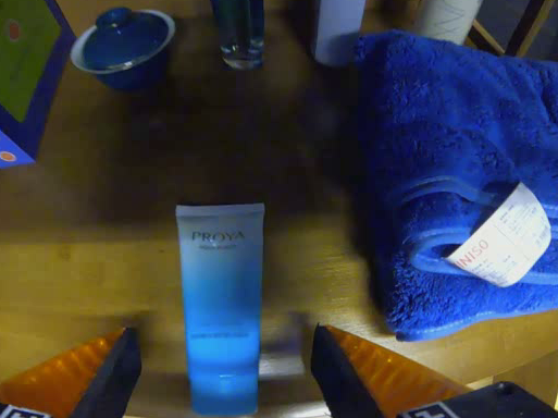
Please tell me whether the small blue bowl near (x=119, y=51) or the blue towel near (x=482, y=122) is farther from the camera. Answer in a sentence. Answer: That would be the small blue bowl.
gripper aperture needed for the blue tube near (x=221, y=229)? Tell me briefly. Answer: Just about 1.4 in.
